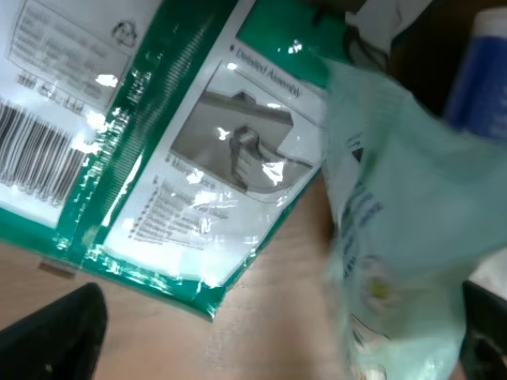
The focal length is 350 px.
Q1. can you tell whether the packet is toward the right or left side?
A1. left

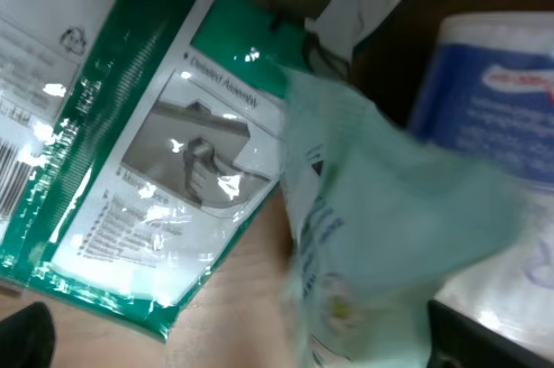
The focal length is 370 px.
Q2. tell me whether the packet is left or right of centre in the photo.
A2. left

